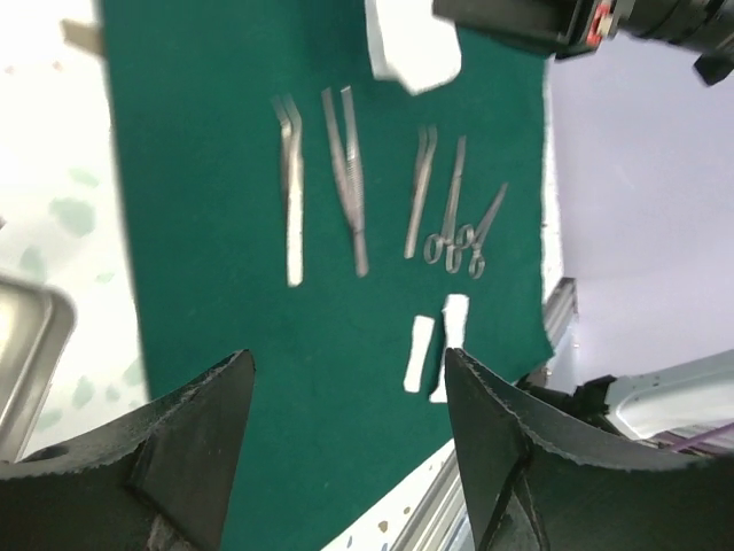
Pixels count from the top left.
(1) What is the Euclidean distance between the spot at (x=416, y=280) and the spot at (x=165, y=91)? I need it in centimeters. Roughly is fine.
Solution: 26 centimeters
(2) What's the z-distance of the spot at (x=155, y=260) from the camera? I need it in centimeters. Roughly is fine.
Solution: Close to 23 centimeters.
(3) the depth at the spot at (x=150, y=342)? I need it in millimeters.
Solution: The spot at (x=150, y=342) sits about 228 millimeters away.
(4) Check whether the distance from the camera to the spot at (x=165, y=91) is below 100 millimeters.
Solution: No.
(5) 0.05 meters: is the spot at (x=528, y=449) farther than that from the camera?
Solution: Yes.
